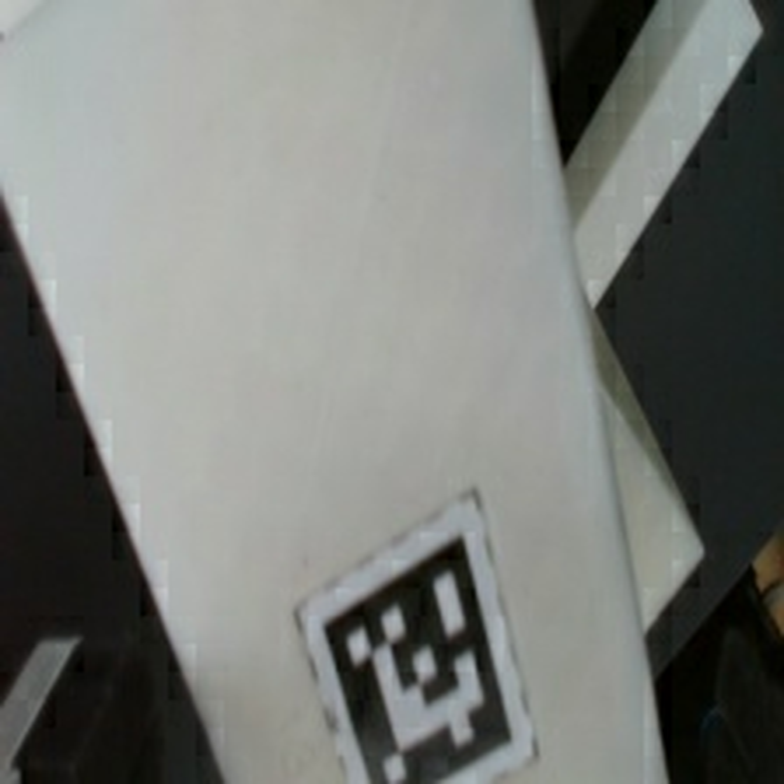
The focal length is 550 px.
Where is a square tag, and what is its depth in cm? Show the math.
Location: (411, 652)
Edge pixels: (319, 676), (507, 633)
Apparent size = √((507 − 319)² + (676 − 633)²) = 193 px
Real size ≈ 2.5 cm
Distance = focal length × real size / apparent size = 550 × 2.5 / 193 = 7.1 cm
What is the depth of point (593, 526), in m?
0.071
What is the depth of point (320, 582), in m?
0.072
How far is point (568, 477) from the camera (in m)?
0.069
